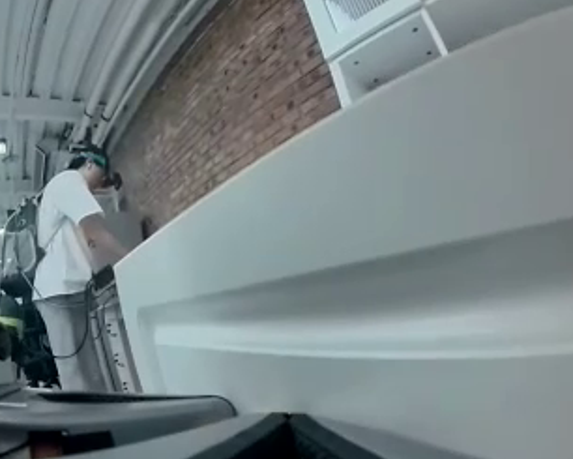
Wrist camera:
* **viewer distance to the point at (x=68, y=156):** 2.82 meters
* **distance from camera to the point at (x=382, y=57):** 0.74 meters
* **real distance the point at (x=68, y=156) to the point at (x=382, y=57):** 3.50 meters
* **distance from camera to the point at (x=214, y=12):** 1.64 meters
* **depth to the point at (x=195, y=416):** 0.10 meters
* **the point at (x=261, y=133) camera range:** 1.38 meters
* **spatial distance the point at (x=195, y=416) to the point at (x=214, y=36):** 2.06 meters
